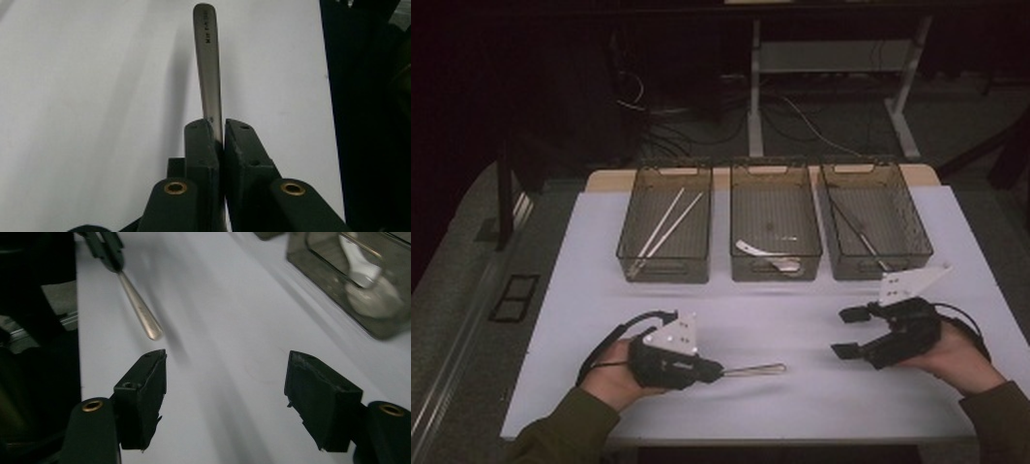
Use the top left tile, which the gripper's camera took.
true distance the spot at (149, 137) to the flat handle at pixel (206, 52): 2.4 inches
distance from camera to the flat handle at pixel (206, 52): 5.3 inches
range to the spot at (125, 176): 5.9 inches
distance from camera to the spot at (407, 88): 8.1 inches
